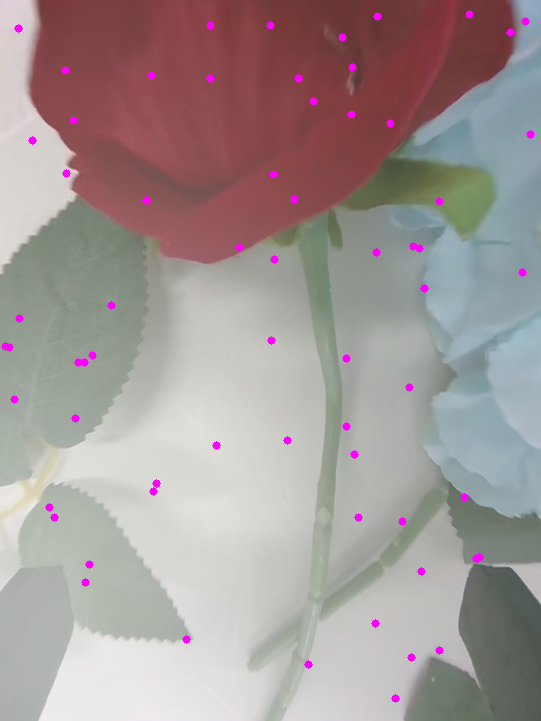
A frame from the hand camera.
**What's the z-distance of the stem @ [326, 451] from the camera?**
13.7 centimetres.

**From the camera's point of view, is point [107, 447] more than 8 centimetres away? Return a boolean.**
True

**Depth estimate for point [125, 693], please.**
16.4 centimetres.

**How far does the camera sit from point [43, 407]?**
12.0 centimetres.

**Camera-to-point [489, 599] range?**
9.2 centimetres.

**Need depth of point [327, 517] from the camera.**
14.5 centimetres.

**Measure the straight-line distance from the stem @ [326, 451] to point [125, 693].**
12.4 centimetres.

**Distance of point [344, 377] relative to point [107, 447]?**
7.5 centimetres.

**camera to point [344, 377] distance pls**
13.1 centimetres.

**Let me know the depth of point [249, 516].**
14.4 centimetres.

